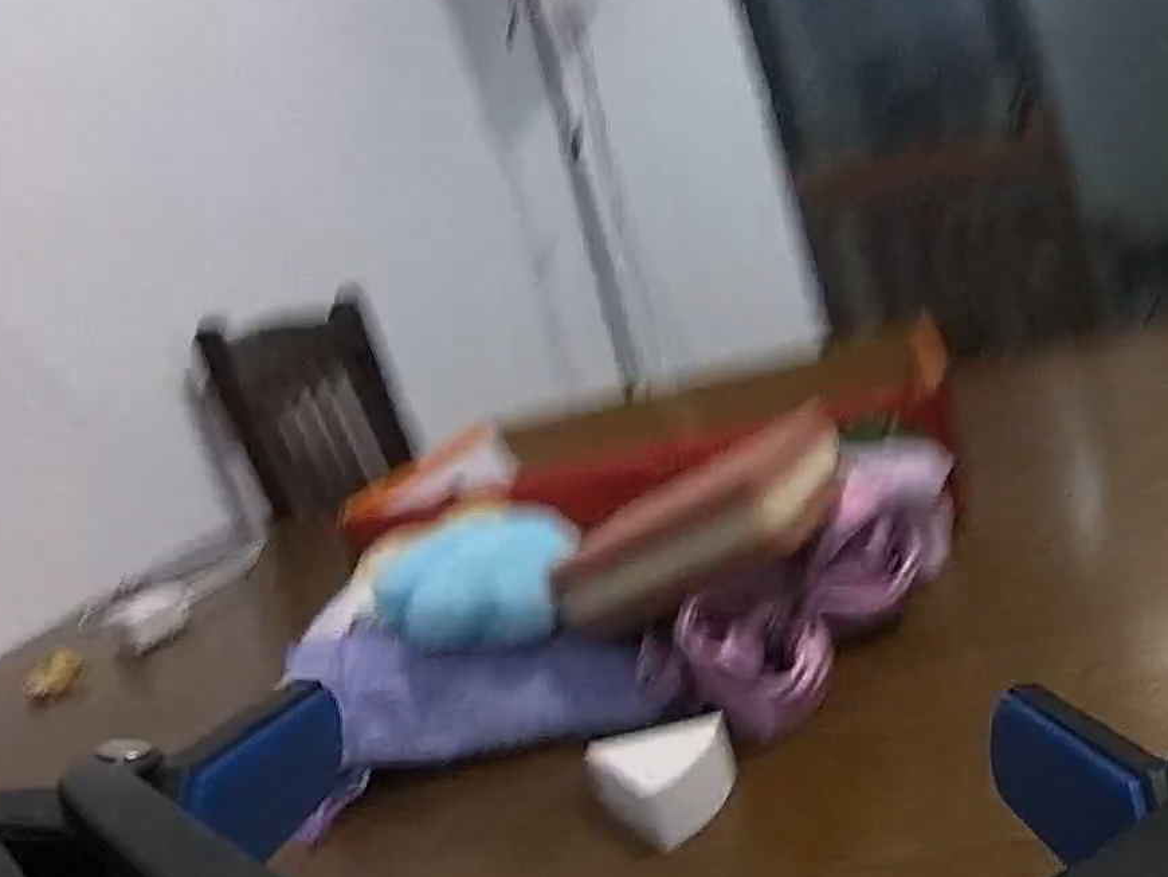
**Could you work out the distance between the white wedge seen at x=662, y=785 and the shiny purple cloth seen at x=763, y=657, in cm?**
7.5

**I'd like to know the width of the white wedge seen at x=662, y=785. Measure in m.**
0.043

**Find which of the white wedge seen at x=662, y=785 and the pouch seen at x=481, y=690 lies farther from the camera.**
pouch

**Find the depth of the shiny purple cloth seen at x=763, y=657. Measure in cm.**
33.5

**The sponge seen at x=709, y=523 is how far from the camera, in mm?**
327

